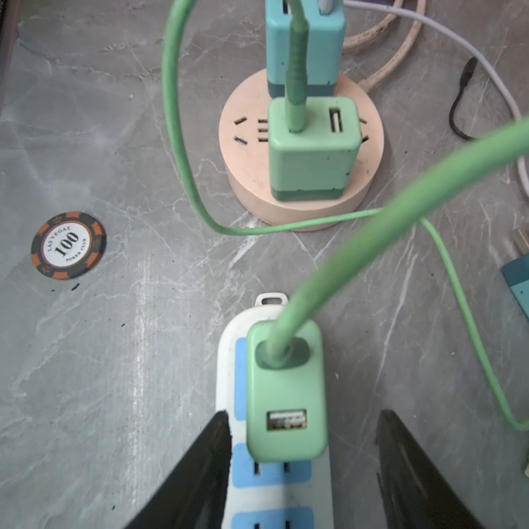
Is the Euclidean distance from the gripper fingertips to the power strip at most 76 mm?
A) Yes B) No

A)

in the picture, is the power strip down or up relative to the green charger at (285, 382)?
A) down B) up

A)

